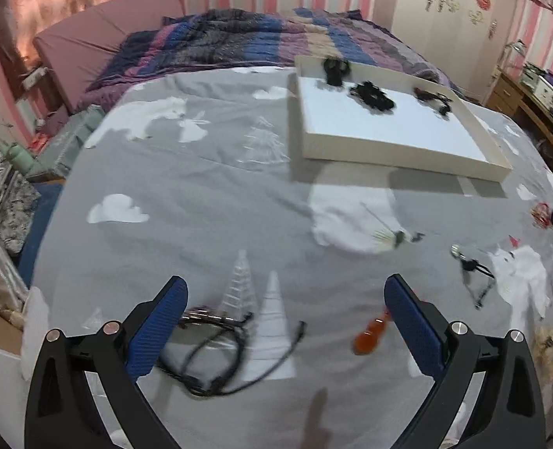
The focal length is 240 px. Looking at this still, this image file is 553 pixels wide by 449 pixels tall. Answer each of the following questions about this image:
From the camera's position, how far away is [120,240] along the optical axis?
18.7 centimetres

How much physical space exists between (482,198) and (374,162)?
17.2cm

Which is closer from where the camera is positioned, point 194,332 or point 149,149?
point 194,332

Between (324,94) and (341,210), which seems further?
(324,94)

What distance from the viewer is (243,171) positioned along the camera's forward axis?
23.5cm

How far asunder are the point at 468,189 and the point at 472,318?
0.561 ft

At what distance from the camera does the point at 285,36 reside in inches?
44.31

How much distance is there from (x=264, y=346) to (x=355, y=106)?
33.0cm

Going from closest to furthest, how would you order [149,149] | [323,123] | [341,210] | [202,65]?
[341,210] < [149,149] < [323,123] < [202,65]

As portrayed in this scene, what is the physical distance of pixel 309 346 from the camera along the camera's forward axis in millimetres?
154

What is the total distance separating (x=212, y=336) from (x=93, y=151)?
11.33 inches

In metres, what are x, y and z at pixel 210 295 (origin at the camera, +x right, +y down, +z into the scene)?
(-0.049, 0.053, 0.171)

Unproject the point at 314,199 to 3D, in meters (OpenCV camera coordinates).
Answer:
(0.035, -0.023, 0.221)

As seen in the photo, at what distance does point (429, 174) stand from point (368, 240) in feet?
0.45

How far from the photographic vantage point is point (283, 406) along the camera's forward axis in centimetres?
13.0

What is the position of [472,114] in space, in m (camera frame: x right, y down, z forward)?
(0.356, -0.195, 0.295)

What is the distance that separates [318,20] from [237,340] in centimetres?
224.1

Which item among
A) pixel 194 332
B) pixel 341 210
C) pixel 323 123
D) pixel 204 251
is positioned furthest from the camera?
pixel 323 123

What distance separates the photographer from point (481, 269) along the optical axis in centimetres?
18.2

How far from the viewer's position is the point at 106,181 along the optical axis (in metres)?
0.22

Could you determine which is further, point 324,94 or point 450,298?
point 324,94

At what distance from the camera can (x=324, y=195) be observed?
22.4cm

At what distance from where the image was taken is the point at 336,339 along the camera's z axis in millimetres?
157
